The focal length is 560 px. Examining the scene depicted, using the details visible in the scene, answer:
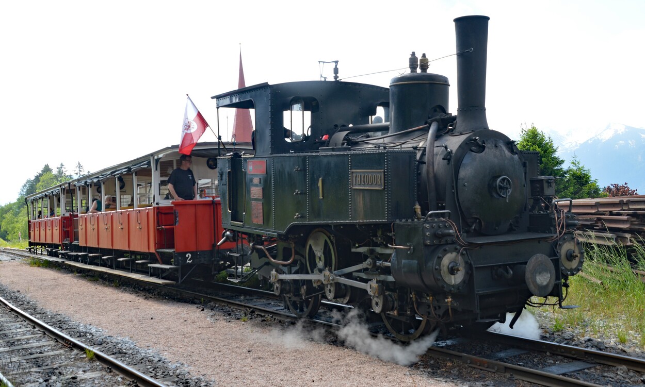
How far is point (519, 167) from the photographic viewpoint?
20.3 ft

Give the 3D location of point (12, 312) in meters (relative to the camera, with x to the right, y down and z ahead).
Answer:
(-5.34, 2.05, 9.58)

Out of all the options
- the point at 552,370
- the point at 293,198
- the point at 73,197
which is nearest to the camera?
the point at 552,370

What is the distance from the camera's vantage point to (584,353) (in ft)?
17.9

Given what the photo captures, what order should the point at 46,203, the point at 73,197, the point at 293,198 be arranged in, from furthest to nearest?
the point at 46,203 → the point at 73,197 → the point at 293,198

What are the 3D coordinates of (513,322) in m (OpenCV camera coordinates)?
(2.09, 1.42, 6.11)

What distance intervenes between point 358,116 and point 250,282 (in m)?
4.82

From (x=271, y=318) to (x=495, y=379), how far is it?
380 centimetres

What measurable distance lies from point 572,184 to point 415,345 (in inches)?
614

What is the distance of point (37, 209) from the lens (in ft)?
90.0

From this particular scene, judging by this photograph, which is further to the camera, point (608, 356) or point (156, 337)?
point (156, 337)

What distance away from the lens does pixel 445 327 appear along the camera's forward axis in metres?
6.00

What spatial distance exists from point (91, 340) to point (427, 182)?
4.69m

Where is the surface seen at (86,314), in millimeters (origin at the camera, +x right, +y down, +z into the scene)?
(-3833, 1961, 9047)

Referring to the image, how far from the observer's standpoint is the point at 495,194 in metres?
5.88

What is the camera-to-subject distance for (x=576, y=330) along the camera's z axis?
21.9 feet

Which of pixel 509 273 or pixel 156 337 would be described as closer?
pixel 509 273

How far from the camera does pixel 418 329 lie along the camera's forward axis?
20.0 ft

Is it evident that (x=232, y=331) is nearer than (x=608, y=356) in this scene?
No

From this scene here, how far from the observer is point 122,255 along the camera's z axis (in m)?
14.1

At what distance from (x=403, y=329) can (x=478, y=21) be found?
3.49 metres

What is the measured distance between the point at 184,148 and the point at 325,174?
5.64 metres

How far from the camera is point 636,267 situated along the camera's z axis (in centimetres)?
901
